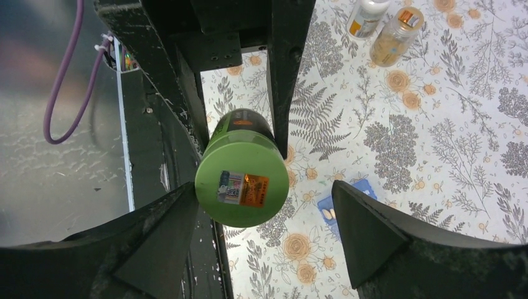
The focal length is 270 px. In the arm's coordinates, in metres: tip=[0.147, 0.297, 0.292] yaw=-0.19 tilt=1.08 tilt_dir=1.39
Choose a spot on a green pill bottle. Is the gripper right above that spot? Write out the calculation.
Green pill bottle: at (241, 180)
Going straight down, the gripper lands at: (265, 185)
Error right in the picture ~ -0.012 m
Error up in the picture ~ 0.002 m
Picture right, in the arm's axes = (cos(yaw), sin(yaw)) = (cos(-0.19), sin(-0.19)) = (0.982, -0.189)
Picture up, in the arm's axes = (-sin(yaw), cos(yaw)) = (0.189, 0.982)
Move = error right * picture right + error up * picture up = -0.012 * (0.982, -0.189) + 0.002 * (0.189, 0.982) = (-0.011, 0.004) m
New position = tip + move = (0.147, 0.297) + (-0.011, 0.004) = (0.136, 0.301) m
Length of the move = sqrt((-0.011)**2 + 0.004**2) = 0.012 m
Lined up (within 0.02 m)? 0.012 < 0.02, so yes
